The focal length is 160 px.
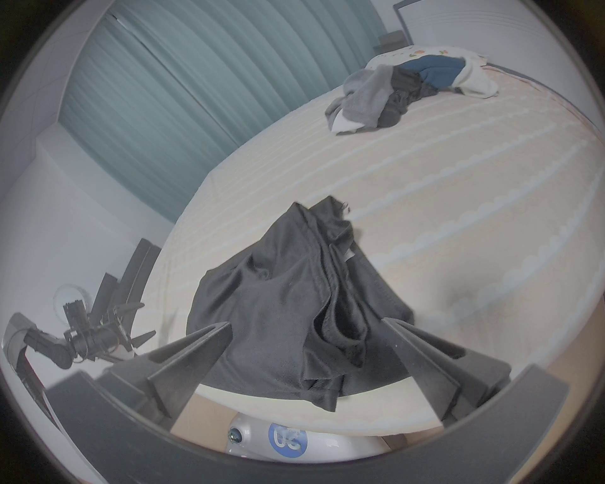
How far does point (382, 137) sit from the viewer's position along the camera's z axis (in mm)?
269

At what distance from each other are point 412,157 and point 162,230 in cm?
276.9

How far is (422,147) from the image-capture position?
204 mm

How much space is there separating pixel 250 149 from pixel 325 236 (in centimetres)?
91.2

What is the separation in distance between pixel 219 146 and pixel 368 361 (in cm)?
184.2

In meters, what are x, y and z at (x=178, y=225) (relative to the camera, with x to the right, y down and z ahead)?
(-0.755, -0.102, 0.846)

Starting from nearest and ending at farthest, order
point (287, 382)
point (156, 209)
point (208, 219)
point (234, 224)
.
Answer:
point (287, 382) → point (234, 224) → point (208, 219) → point (156, 209)

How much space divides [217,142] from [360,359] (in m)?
1.833

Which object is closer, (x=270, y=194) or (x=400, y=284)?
(x=400, y=284)

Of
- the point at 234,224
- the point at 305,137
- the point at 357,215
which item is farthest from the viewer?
the point at 305,137

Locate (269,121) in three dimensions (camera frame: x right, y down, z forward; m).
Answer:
(-0.289, -1.073, 1.244)

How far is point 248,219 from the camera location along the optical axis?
0.354 meters

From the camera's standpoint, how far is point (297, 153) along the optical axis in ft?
1.384

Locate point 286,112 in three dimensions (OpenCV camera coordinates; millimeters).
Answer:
(-139, -1130, 1188)

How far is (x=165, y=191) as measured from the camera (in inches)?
64.63

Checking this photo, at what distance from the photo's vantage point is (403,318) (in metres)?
0.117

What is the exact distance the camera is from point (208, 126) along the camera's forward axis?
1188 mm

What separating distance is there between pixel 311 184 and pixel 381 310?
24.3cm

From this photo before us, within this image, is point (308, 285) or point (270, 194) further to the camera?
point (270, 194)

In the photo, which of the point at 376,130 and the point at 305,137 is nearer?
the point at 376,130

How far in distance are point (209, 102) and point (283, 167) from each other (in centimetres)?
139.9

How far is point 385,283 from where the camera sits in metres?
0.145

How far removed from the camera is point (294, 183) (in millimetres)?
333
